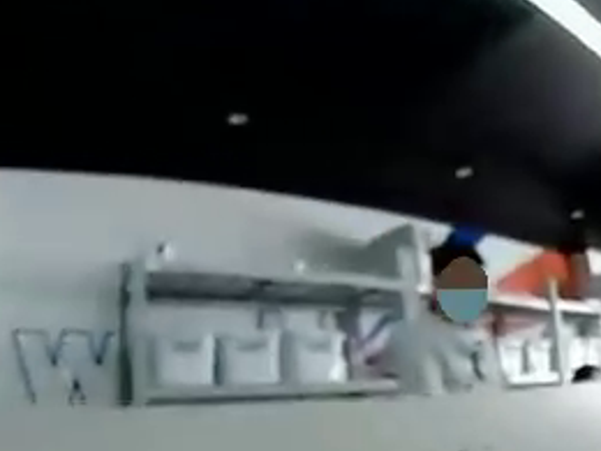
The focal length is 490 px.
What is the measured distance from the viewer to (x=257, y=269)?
2.417 metres

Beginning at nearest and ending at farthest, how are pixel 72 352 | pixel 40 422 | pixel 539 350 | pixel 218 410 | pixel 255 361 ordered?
pixel 40 422, pixel 218 410, pixel 255 361, pixel 72 352, pixel 539 350

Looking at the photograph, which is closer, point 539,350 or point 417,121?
point 417,121

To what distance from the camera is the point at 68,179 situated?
268.1 centimetres

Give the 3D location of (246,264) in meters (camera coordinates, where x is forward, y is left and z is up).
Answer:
(2.986, 0.331, -0.236)

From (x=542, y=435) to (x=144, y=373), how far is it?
73.37 inches

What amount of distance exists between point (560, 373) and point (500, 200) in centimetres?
140.4

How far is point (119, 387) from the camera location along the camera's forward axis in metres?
2.383

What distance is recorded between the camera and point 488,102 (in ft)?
8.742

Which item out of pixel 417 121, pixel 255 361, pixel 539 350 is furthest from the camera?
pixel 539 350

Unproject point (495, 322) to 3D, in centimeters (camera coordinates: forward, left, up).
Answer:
(354.4, -151.7, -70.0)

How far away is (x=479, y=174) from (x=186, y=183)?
1.967 meters

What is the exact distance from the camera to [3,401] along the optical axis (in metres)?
2.075

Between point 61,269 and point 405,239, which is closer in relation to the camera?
point 61,269

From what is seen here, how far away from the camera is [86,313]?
8.062 ft

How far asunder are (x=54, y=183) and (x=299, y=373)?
178.1 centimetres

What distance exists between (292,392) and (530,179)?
7.987 feet

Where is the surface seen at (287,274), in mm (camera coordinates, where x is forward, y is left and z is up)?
(2470, 64, -244)

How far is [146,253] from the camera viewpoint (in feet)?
7.049

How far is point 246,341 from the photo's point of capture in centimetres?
218.1

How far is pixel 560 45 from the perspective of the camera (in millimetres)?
2273

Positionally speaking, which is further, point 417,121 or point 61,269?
point 417,121

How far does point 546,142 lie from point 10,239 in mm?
3351
